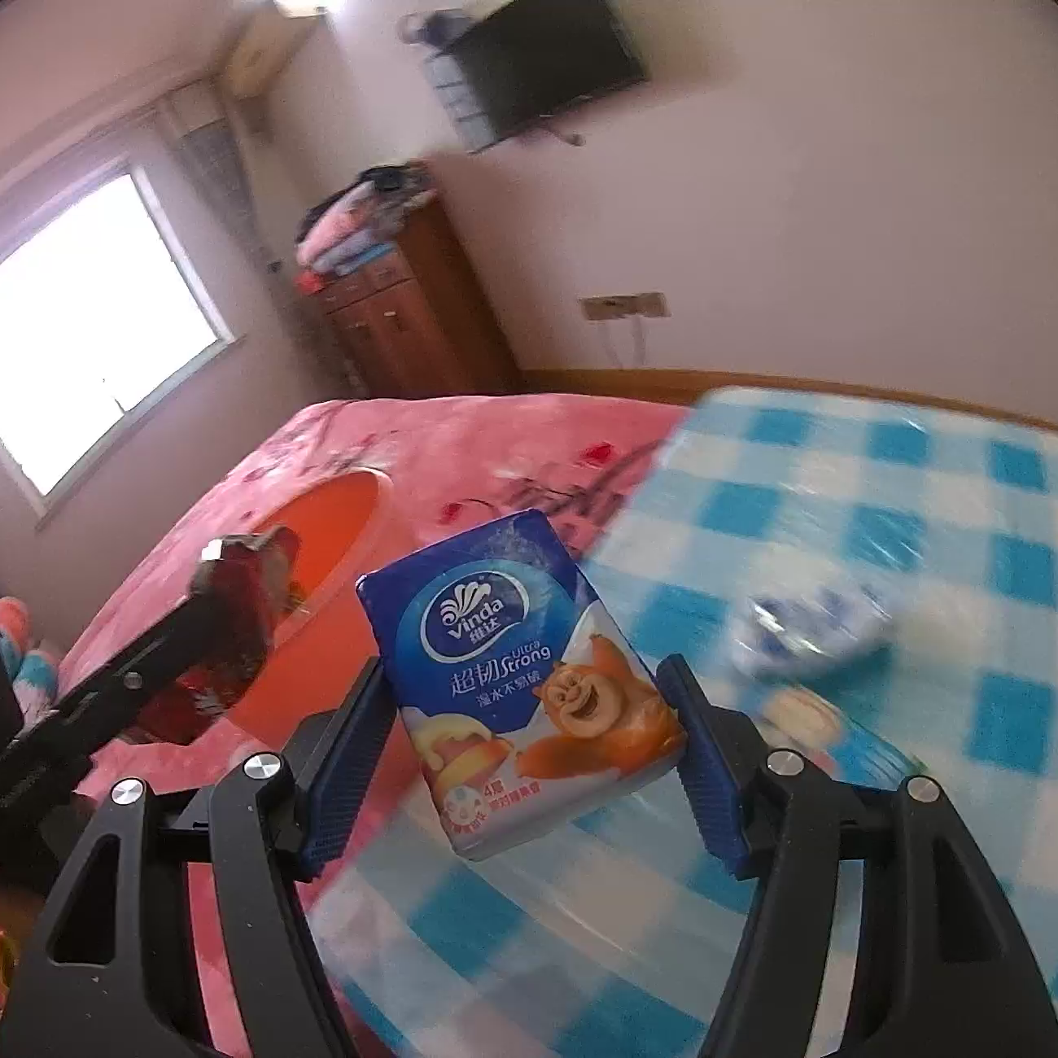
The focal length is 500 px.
**Compared with 0.03 meters, is the blue Vinda tissue pack wider? Write 1 for yes and 0 for no.**
1

**Against the blue Vinda tissue pack, is the blue checked cloth near (934, 554) farther from or nearer to the camera? Reply farther or closer.**
farther

**The blue Vinda tissue pack is the target. Does the crumpled blue-and-white wrapper need to go farther from the camera or closer to it to reach it? Answer with one word.**
closer

**Is the blue Vinda tissue pack to the right of the blue checked cloth near (934, 554) or to the left of it, in the image?**
left

**Which way must the crumpled blue-and-white wrapper move to reach the blue Vinda tissue pack, left or right?**
left

